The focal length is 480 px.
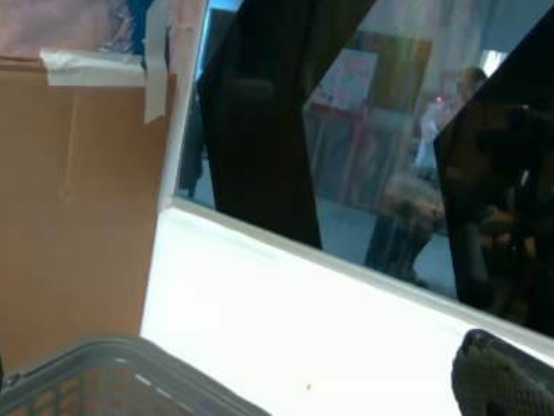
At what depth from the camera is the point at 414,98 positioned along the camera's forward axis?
694 mm

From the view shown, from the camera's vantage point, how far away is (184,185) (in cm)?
87.3

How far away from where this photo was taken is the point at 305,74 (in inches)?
29.55

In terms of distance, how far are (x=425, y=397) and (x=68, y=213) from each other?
0.575 meters

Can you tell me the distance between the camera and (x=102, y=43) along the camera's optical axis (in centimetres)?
62.3

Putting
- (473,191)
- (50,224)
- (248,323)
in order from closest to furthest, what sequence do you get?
(50,224) < (473,191) < (248,323)

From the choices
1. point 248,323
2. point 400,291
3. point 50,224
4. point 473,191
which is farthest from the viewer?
point 248,323

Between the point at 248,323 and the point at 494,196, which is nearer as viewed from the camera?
the point at 494,196

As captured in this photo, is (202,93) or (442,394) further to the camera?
(202,93)

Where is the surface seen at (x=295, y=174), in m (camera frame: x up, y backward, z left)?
(0.055, -0.786, -0.027)

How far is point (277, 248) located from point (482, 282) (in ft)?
0.986

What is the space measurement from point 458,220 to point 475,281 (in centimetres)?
8.8

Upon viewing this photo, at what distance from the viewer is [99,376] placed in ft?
1.949

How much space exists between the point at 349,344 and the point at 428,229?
0.210m

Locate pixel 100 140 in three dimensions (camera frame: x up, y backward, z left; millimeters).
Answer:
(98, -673, 258)

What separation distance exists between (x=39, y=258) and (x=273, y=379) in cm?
43.0

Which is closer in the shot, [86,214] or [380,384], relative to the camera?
[86,214]

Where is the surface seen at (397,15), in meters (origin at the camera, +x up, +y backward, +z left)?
(0.272, -0.683, -0.167)

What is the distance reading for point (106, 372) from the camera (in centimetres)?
59.6

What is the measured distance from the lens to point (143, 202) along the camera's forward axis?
809mm

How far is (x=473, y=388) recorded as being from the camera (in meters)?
0.096

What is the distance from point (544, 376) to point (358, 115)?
0.675 metres

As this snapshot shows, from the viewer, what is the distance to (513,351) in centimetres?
8.8
